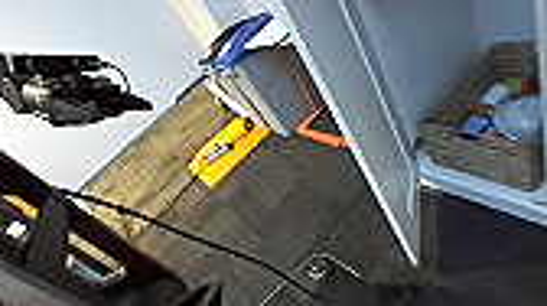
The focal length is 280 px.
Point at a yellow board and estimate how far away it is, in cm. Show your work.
Pixel: (236, 135)
Edges: (200, 175), (246, 129)
Size in pixels = √((246 - 200)² + (175 - 129)²) = 65 px
Physical size ≈ 49.3 cm
Distance = focal length × physical size / size in pixels = 280 × 49.3 / 65 = 212.4 cm
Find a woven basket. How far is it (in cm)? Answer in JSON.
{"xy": [499, 161], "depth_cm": 82.0}
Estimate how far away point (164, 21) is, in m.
2.014
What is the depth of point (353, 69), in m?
0.748
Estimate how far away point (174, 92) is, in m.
2.196
